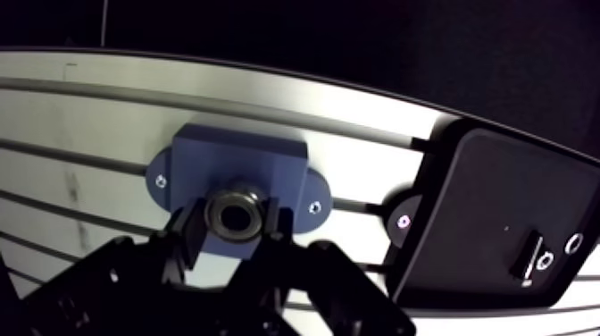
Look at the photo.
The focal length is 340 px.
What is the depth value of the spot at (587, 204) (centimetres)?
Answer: Roughly 22.2 centimetres from the viewpoint.
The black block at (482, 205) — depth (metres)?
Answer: Maybe 0.220 metres.
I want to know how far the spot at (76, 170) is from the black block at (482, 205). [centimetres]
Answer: Just about 29.4 centimetres.
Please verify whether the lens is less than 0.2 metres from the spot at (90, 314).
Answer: Yep.
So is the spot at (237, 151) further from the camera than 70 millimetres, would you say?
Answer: Yep.
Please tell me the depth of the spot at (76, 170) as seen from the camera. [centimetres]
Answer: The depth is 21.0 centimetres.
